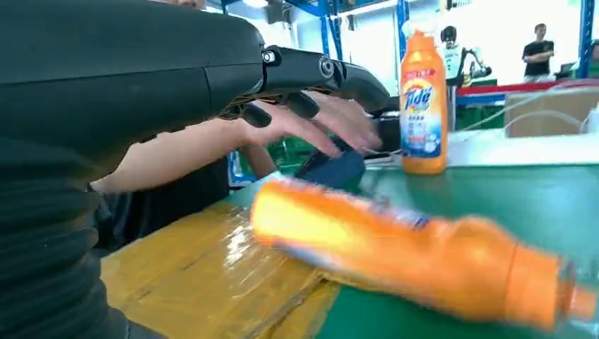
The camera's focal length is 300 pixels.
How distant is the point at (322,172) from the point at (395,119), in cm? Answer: 36.0 cm.
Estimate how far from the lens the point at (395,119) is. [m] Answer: 0.828 m.
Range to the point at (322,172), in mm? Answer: 578 mm.
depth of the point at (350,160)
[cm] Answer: 66.0 cm.
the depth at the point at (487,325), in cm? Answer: 21.3 cm.
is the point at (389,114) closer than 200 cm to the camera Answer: Yep.
